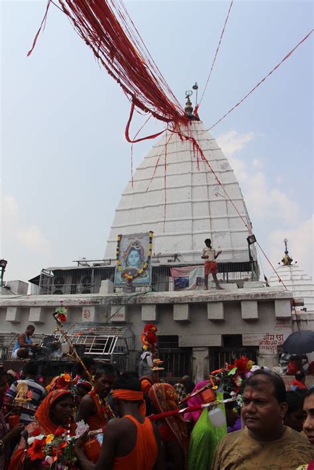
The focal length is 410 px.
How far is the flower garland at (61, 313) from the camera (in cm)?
655.5
